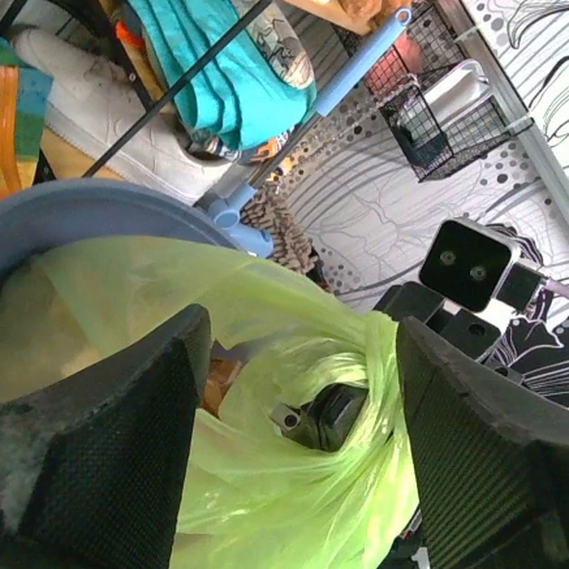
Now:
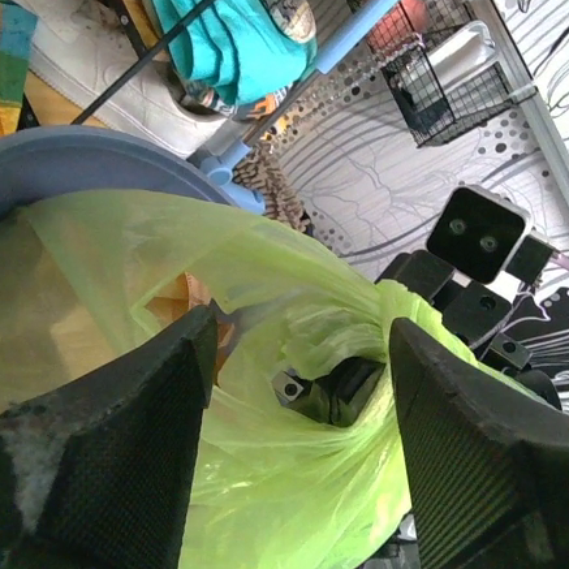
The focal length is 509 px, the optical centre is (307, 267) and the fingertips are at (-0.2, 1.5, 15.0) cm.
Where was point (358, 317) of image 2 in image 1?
[343, 346]
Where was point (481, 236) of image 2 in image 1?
[470, 266]
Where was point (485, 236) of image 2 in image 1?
[474, 266]
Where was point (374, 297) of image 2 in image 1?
[359, 327]
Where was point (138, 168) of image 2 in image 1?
[144, 215]
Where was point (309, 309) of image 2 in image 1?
[296, 340]
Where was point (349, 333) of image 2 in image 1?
[332, 362]
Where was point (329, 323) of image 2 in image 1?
[314, 353]
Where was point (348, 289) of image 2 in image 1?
[335, 321]
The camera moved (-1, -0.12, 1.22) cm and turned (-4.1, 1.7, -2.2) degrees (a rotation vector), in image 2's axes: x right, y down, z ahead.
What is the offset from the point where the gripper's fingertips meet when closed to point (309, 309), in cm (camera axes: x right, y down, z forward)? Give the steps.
In image 1: (296, 340)
Lens distortion: small
Without the rotation = (296, 340) rotated by (4.1, -1.7, 2.2) degrees = (279, 302)
Disparity in x = 279 − 309 = -30 px
Pixels from centre = 279 − 307 = -28 px
Depth = (focal length × move right − pixels from centre × move ahead) ÷ disparity = (509 × (-1) − (-28) × 1.22) ÷ (-30) = (-509 − (-34.16)) ÷ (-30) = -474.84 ÷ (-30) = 15.8 cm
Right of the camera = (x − centre x) × depth ÷ focal length = (309 − 307) × 15.8 ÷ 509 = 0.1 cm
Down from the camera = (y − centre y) × depth ÷ focal length = (309 − 267) × 15.8 ÷ 509 = 1.3 cm
Offset = (right, down, depth) − fingertips = (0.1, 1.3, 15.8) − (-0.2, 1.5, 15.0) = (0.3, -0.2, 0.8) cm
Is that point where the fingertips would close? maybe
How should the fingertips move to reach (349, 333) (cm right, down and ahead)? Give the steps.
In image 1: (332, 362)
Lens distortion: small
Without the rotation = (332, 362) rotated by (4.1, -1.7, 2.2) degrees = (314, 325)
Disparity in x = 314 − 349 = -35 px
Pixels from centre = 314 − 307 = 7 px
Depth = (focal length × move right − pixels from centre × move ahead) ÷ disparity = (509 × (-1) − 7 × 1.22) ÷ (-35) = (-509 − 8.54) ÷ (-35) = -517.54 ÷ (-35) = 14.8 cm
Right of the camera = (x − centre x) × depth ÷ focal length = (349 − 307) × 14.8 ÷ 509 = 1.2 cm
Down from the camera = (y − centre y) × depth ÷ focal length = (333 − 267) × 14.8 ÷ 509 = 1.9 cm
Offset = (right, down, depth) − fingertips = (1.2, 1.9, 14.8) − (-0.2, 1.5, 15.0) = (1.4, 0.4, -0.2) cm
Is that point where the fingertips would close? yes
